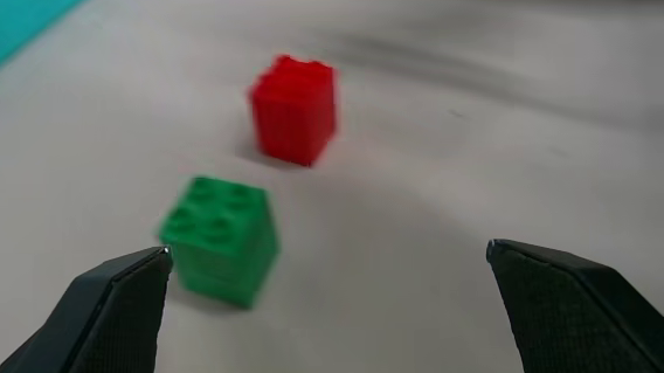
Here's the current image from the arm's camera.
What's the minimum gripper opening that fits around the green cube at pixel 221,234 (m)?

Roughly 0.044 meters.

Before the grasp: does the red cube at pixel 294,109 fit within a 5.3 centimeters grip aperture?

Yes.

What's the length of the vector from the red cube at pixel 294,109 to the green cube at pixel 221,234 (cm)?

Roughly 7.5 centimeters.

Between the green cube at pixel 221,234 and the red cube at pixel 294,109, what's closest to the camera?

The green cube.

